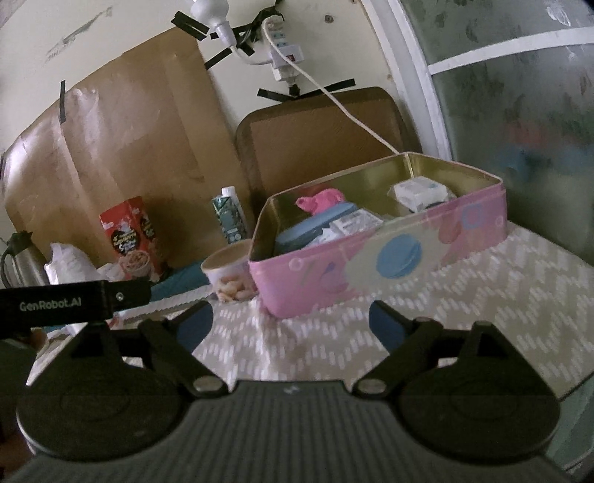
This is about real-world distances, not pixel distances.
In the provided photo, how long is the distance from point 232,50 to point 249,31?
3.74 inches

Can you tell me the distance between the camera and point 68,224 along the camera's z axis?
581 mm

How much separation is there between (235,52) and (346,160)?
312 mm

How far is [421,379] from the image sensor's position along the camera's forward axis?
54 millimetres

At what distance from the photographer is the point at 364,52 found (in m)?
0.513

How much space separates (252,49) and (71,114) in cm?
48.1

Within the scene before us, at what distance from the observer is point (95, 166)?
21.23 inches

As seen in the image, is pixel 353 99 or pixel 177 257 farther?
pixel 177 257

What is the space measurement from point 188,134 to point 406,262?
1.640 ft

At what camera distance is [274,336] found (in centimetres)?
25.3

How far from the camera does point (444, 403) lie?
0.148ft

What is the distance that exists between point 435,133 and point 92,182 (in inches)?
32.55

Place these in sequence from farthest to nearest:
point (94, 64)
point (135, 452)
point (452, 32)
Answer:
point (94, 64) → point (452, 32) → point (135, 452)

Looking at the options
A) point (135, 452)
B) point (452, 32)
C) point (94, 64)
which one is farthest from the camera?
point (94, 64)

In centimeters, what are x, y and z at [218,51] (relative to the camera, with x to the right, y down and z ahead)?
(-15.6, -41.3, 49.3)

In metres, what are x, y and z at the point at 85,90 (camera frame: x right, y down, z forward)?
(-0.505, -0.369, 0.469)

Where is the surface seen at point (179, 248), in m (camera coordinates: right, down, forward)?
(-0.260, 0.018, 0.621)

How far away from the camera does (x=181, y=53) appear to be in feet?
1.562

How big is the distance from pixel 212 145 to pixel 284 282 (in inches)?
16.10

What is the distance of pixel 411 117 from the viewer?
21.13 inches

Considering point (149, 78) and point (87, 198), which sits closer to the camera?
point (149, 78)

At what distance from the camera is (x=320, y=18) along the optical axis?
48.1cm

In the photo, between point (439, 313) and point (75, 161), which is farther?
point (75, 161)
